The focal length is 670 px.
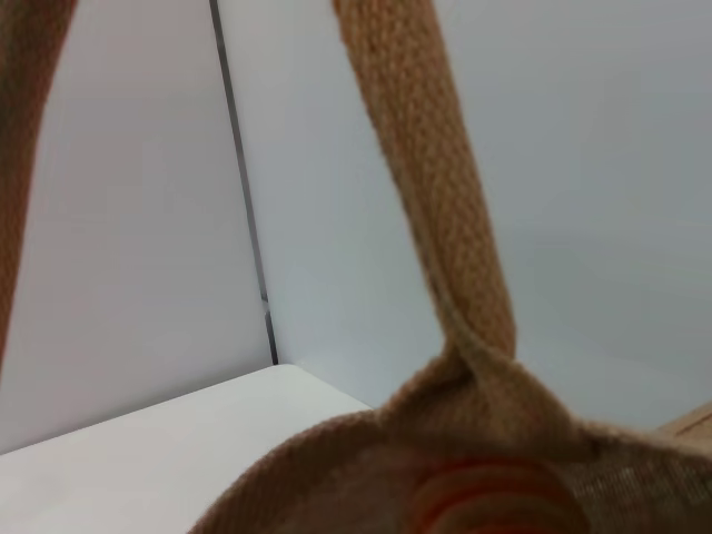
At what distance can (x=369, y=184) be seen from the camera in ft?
2.01

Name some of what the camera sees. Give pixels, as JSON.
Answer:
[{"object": "bag handle", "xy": [428, 167]}]

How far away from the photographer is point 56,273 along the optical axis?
738 millimetres

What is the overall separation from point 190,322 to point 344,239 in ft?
0.87

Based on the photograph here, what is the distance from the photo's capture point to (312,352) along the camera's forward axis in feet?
2.63

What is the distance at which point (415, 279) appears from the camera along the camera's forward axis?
1.908ft

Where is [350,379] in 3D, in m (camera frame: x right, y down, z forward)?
(-0.014, 0.121, 0.728)

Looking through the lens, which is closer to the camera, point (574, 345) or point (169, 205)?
point (574, 345)

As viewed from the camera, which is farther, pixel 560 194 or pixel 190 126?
pixel 190 126

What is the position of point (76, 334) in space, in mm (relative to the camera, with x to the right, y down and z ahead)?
(-321, 74, 758)

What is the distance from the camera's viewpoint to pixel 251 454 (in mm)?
631

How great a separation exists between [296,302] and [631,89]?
511 millimetres

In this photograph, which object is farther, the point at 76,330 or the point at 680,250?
the point at 76,330

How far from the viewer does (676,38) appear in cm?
34.6

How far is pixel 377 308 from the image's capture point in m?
0.65

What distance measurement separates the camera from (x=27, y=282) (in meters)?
0.72

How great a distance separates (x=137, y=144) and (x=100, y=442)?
1.078 feet

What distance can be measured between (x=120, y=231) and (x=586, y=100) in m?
0.55
